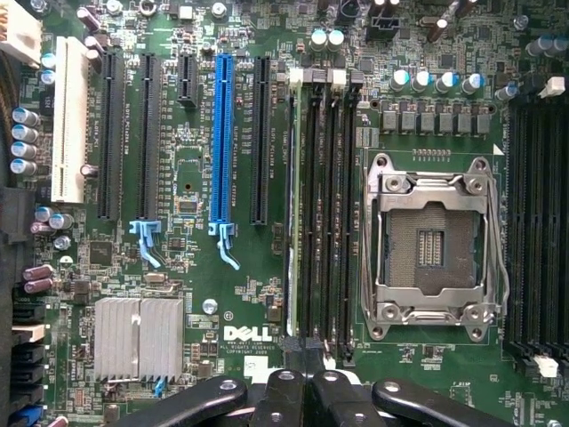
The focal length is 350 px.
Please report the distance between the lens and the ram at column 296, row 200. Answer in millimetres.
About 189 millimetres
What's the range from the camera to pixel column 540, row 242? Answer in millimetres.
About 194 millimetres
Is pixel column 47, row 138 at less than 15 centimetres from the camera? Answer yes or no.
No
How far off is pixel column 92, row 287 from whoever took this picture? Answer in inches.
About 7.6 inches
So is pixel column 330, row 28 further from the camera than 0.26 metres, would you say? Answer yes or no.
No
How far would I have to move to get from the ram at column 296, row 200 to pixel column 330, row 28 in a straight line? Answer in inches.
About 3.9 inches
